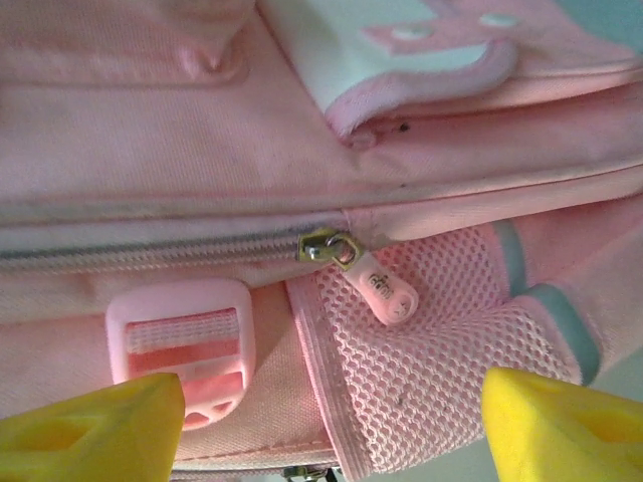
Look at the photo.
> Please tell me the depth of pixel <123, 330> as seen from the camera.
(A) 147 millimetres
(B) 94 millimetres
(B) 94 millimetres
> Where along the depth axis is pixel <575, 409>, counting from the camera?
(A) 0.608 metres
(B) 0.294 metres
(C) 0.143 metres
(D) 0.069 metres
(D) 0.069 metres
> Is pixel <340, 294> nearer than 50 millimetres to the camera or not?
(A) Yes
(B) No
(B) No
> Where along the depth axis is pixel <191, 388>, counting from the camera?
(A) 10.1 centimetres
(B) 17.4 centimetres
(A) 10.1 centimetres
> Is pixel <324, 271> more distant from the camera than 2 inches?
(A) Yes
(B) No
(A) Yes
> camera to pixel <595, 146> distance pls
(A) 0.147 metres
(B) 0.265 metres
(A) 0.147 metres
